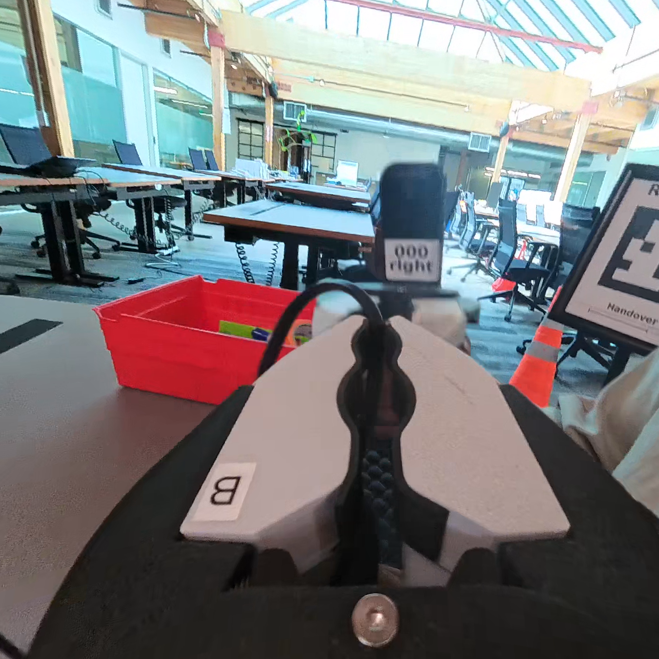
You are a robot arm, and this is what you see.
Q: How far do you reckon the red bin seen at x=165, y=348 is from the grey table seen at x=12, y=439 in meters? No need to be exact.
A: 0.16 m
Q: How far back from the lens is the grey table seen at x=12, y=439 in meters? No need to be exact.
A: 0.42 m
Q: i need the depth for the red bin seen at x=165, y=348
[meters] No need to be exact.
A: 0.48 m
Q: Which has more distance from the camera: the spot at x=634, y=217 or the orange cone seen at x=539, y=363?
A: the orange cone seen at x=539, y=363
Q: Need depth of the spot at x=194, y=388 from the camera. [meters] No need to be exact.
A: 0.49 m
